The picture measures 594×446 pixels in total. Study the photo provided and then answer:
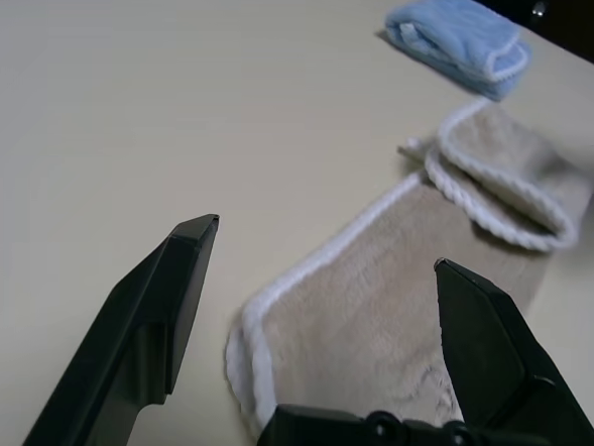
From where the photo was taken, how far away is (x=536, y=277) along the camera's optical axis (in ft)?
0.860

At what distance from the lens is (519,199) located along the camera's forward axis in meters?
0.277

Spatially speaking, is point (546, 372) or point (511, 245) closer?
point (546, 372)

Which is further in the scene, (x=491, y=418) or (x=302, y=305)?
(x=302, y=305)

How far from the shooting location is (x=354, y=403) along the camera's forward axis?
19.0cm

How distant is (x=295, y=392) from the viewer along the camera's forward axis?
188mm

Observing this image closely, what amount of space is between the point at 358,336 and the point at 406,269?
0.186ft

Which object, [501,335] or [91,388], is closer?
[91,388]

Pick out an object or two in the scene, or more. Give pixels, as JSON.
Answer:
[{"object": "towel", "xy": [386, 307]}]

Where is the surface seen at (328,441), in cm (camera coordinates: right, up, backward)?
(0.5, -3.2, -5.7)

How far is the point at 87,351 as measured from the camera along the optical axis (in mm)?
69

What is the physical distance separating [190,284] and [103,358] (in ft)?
0.081

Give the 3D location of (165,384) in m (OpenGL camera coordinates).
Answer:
(-0.028, -0.034, -0.085)

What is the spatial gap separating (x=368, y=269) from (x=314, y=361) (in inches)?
2.60

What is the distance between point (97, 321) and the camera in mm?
75

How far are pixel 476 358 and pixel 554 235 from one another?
0.225 m

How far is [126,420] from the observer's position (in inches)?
2.91

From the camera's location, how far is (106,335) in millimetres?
72
